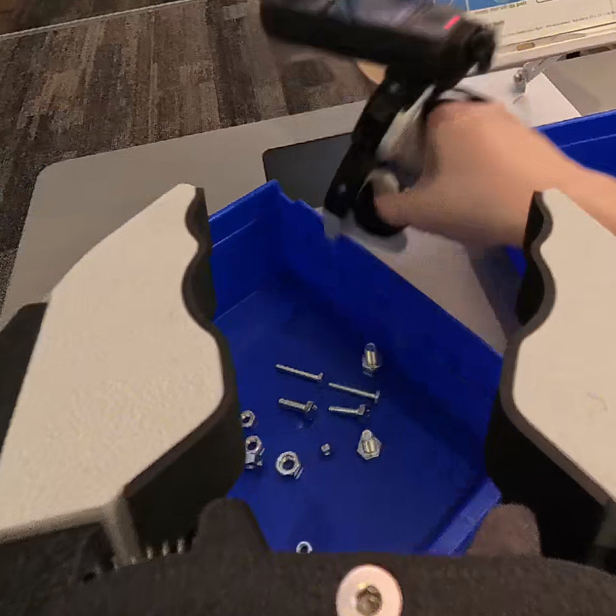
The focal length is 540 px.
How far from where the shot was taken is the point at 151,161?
678mm

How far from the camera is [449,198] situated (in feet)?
0.936

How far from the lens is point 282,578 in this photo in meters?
0.056

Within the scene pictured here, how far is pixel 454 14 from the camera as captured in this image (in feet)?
0.812

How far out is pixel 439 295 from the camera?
49.7 centimetres

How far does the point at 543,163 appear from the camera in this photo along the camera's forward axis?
0.849 ft

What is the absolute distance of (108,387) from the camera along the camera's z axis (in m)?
0.081

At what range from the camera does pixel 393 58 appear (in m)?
0.255

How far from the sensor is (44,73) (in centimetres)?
236.1

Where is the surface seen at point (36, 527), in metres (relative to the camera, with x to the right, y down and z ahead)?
(-0.028, 0.022, 0.067)
